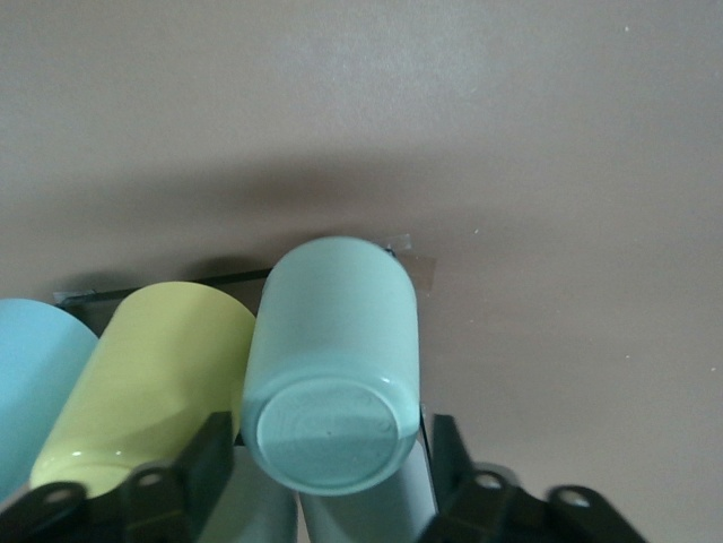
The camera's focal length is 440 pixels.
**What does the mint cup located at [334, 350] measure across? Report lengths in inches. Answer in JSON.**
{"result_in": 2.3}

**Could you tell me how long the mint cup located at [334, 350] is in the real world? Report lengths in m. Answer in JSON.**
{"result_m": 0.099}

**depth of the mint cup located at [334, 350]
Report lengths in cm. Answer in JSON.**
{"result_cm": 13.7}

